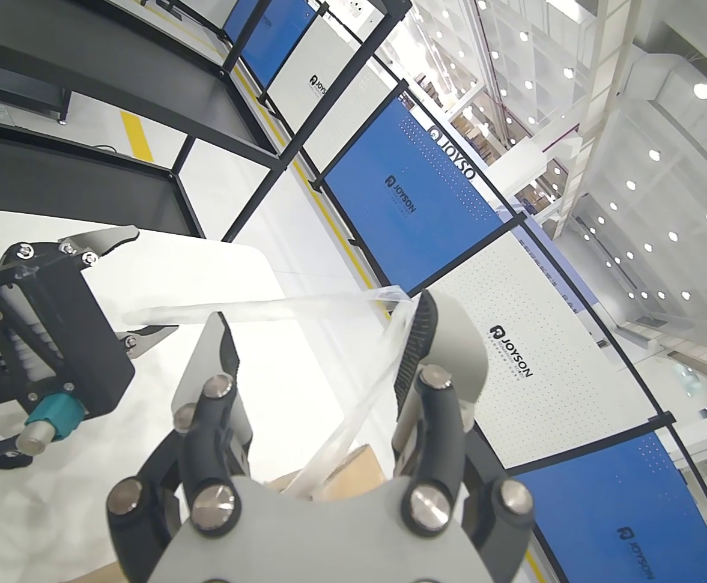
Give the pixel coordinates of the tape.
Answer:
(260, 307)

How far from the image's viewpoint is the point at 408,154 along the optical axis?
2.383 m

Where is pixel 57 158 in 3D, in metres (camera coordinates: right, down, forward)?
(-0.730, -0.328, 0.640)

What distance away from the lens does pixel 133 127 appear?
1447 mm

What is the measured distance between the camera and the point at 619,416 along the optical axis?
171.7cm

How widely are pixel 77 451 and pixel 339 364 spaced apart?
1378 mm

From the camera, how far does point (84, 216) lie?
0.615 m

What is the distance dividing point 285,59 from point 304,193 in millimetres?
1716

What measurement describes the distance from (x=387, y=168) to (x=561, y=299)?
159.5cm

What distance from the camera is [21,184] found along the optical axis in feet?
1.796

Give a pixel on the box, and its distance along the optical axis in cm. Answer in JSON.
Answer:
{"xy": [355, 466], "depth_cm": 24.2}

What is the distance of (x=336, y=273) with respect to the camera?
83.70 inches

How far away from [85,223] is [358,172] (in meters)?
2.462

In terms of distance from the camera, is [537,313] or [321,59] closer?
[537,313]

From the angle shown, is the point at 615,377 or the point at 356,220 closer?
the point at 615,377

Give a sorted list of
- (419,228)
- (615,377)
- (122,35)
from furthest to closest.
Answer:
(419,228) → (615,377) → (122,35)

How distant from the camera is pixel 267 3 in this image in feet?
2.191

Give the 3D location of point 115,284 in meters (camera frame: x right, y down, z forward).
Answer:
(-0.302, -0.007, 0.342)

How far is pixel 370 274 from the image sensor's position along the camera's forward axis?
8.315 ft
